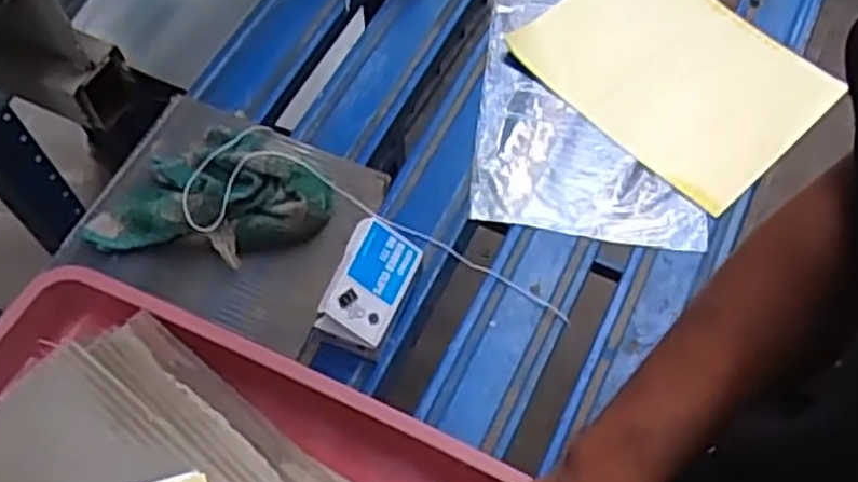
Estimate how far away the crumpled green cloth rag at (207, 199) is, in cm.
65.1
